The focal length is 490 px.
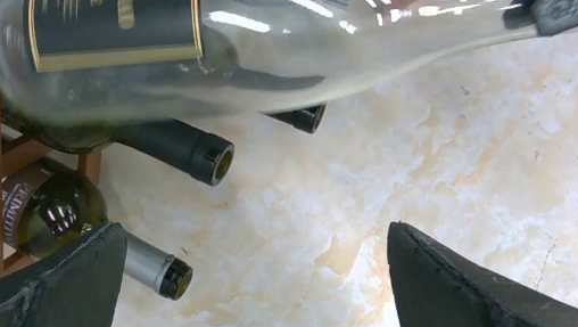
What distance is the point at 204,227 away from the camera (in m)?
0.438

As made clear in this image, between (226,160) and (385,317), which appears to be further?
(385,317)

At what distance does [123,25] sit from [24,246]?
0.237 m

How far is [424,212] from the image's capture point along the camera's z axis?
42.7cm

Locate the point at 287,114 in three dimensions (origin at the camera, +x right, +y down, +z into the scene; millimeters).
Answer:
(-2, -37, 374)

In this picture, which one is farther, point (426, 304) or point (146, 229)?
point (146, 229)

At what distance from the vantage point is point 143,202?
1.475 ft

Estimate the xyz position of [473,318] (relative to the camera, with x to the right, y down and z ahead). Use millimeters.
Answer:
(34, 29, 93)

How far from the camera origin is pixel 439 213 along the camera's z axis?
1.399 feet

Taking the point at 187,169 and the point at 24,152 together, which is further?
the point at 24,152

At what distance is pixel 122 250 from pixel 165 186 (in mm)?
315

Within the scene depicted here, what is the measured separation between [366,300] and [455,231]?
0.094m

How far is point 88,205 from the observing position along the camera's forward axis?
0.362m

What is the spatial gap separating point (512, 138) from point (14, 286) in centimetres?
43.1

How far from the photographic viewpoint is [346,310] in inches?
16.04

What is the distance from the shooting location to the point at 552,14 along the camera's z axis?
0.193 metres

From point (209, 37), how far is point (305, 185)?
0.267 meters

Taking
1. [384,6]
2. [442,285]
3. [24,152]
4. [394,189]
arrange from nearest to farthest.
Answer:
[442,285] < [384,6] < [24,152] < [394,189]

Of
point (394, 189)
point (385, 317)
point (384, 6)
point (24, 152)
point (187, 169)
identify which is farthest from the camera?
point (394, 189)

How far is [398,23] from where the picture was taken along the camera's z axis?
0.191m

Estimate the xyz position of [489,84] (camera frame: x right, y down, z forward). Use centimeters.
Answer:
(18.0, -7.1, 45.8)

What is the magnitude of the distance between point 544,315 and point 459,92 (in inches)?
15.76

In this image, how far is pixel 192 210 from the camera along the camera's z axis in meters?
0.444
